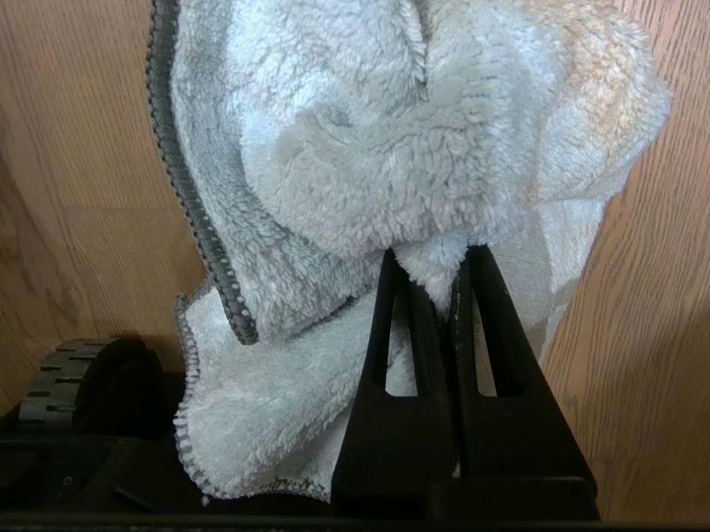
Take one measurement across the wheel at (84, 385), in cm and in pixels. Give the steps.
Physical size ≈ 12.8 cm
Edge pixels: (32, 382), (164, 390)
Size in the image = √((164 - 32)² + (390 - 382)²) = 132 px
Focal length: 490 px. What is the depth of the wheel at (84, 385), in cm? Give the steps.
Depth = focal length · physical size / size in the image = 490 · 12.8 / 132 = 47.5 cm
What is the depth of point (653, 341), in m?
0.50
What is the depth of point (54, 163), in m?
0.45
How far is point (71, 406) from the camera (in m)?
0.42
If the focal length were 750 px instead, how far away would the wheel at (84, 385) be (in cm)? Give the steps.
Depth = focal length · physical size / size in the image = 750 · 12.8 / 132 = 72.7 cm
